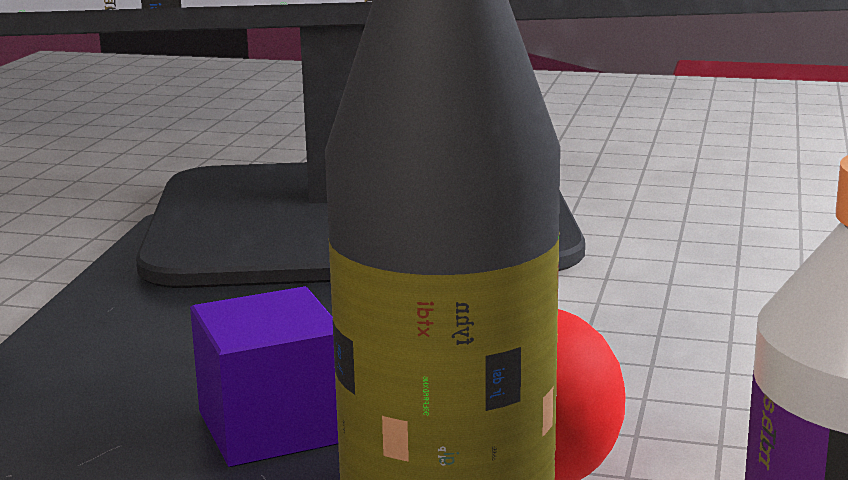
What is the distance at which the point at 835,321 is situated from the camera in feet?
0.992

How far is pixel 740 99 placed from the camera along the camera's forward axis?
932mm

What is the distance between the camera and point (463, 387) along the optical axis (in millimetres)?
319

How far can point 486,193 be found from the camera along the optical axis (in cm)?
30.3

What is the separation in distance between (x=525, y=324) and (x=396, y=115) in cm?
6.2

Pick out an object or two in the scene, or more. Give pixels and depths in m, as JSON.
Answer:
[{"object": "block", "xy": [266, 374], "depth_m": 0.444}]

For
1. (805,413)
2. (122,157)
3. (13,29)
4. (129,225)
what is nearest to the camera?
(805,413)

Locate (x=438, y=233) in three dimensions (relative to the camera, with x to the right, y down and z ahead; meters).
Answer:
(0.003, -0.002, 0.305)

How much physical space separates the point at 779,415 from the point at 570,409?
0.096 metres

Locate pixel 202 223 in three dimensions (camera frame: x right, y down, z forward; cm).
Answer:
(-11.4, -0.9, 66.4)

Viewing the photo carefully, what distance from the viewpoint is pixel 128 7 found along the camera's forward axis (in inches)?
25.17

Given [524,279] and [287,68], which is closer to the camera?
[524,279]

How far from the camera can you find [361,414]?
33.3 cm

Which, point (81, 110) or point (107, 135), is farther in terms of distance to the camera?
point (81, 110)

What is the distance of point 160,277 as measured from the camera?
0.607 metres

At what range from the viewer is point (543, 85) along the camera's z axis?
3.225ft

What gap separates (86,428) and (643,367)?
220 mm

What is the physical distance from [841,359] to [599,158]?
50.8cm
